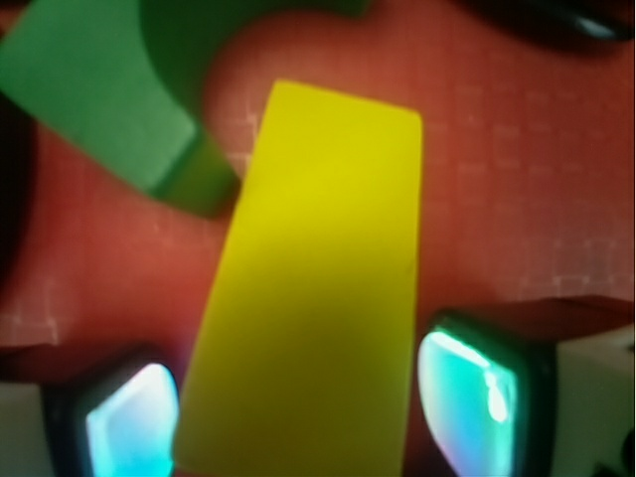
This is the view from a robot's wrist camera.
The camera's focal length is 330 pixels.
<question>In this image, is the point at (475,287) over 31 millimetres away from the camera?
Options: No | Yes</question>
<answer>Yes</answer>
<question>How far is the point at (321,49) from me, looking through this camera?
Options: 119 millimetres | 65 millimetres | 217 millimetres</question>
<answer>65 millimetres</answer>
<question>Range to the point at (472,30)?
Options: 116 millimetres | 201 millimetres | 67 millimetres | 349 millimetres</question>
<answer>67 millimetres</answer>
